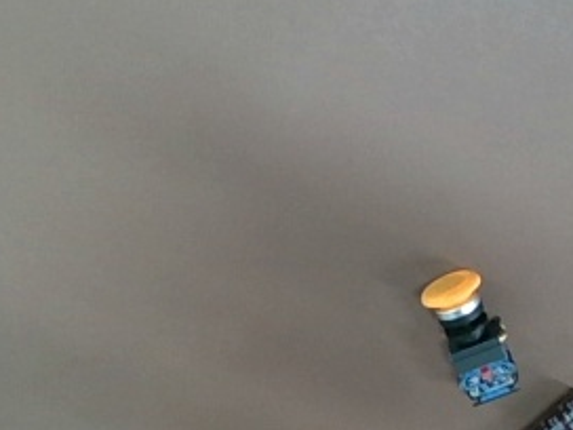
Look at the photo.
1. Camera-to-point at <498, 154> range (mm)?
~491 mm
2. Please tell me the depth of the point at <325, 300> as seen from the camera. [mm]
~527 mm
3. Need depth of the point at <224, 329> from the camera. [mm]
~541 mm
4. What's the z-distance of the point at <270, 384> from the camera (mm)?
~545 mm
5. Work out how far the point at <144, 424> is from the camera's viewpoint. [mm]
~565 mm
